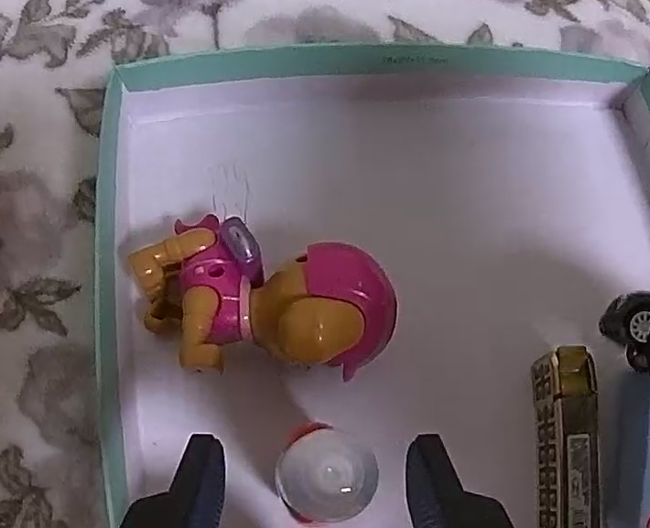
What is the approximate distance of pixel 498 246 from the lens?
20.5 centimetres

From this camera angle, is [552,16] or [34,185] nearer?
[34,185]

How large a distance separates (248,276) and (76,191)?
0.09 meters

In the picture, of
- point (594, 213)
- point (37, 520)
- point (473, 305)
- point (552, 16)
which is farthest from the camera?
point (552, 16)

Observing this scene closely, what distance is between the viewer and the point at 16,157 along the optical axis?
0.20 meters

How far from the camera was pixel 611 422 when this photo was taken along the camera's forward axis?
179 millimetres

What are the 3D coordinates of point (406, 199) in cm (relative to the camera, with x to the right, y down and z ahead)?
(3.0, -2.4, 20.9)

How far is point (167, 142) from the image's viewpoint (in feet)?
0.68

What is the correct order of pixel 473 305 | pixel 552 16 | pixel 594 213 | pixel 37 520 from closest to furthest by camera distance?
pixel 37 520 < pixel 473 305 < pixel 594 213 < pixel 552 16

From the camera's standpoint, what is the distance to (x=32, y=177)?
20.0cm

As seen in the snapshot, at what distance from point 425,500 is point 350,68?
0.16m

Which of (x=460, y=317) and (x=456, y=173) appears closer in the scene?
(x=460, y=317)

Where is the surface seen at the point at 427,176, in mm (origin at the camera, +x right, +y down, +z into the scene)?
(40, -34, 213)

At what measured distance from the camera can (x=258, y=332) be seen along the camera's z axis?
156 mm

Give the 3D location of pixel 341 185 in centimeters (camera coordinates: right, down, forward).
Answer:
(0.6, -2.9, 20.8)

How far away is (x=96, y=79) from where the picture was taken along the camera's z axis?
219 millimetres

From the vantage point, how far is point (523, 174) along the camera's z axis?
219 mm

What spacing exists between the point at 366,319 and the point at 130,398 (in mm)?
79

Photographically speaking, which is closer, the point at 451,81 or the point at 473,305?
the point at 473,305

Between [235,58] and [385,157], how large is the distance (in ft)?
0.22

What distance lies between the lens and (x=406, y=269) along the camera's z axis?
19.8cm

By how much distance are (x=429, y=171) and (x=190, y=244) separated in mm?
98

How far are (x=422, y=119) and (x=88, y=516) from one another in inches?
7.63
